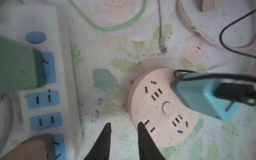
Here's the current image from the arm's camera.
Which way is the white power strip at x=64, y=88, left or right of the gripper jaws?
left
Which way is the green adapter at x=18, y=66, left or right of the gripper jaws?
left
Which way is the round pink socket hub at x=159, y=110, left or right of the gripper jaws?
right
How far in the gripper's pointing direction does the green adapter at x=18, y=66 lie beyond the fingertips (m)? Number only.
0.011
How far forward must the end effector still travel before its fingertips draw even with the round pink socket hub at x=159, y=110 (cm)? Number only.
2.7
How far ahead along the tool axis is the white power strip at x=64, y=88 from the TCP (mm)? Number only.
29
